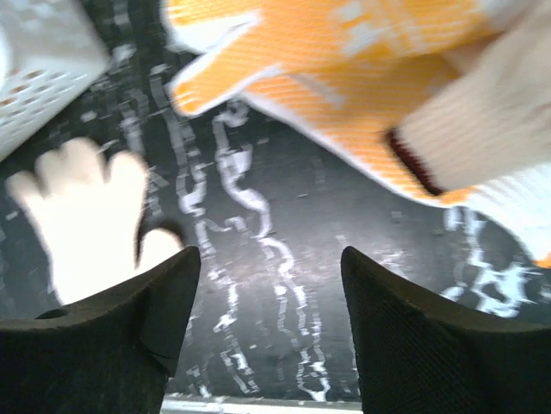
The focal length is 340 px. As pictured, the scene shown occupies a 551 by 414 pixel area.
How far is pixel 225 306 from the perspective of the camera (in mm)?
268

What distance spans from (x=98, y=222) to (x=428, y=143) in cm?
24.7

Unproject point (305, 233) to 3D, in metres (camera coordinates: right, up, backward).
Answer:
(0.020, -0.015, -0.230)

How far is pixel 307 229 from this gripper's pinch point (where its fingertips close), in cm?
8.4

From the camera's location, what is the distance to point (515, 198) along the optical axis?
0.581 ft

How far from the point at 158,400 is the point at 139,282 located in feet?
0.120

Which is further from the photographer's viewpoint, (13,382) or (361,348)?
(361,348)

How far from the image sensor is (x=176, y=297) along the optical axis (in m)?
0.117

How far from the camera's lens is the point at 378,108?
187mm

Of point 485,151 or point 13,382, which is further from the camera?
point 485,151

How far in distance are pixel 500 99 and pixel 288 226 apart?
139mm

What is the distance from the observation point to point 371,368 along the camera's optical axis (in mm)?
106

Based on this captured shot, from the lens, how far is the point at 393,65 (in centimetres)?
17.5

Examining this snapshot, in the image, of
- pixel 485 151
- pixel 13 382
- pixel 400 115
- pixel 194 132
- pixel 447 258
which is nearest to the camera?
pixel 13 382

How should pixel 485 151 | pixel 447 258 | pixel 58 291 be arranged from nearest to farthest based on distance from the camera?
pixel 485 151 → pixel 447 258 → pixel 58 291

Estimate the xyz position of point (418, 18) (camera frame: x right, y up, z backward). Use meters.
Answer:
(0.066, 0.088, -0.154)

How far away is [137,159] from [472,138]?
0.215 m

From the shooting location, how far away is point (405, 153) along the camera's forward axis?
15.5cm

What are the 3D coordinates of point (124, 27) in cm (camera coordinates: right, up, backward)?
(-10.1, 12.3, -22.3)

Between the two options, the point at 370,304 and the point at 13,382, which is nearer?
the point at 13,382

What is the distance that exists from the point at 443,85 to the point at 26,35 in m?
0.217

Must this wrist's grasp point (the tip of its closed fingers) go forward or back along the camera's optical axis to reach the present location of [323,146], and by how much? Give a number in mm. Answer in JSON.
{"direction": "forward", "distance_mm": 61}

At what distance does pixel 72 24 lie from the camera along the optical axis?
212mm

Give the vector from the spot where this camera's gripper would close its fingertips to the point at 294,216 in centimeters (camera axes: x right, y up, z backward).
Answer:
(1.5, 1.6, -8.0)

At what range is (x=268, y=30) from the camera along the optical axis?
17.7 centimetres

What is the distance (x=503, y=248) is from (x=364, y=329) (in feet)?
0.444

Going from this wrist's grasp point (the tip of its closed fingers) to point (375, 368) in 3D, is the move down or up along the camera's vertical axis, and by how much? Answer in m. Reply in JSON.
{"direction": "down", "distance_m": 0.029}
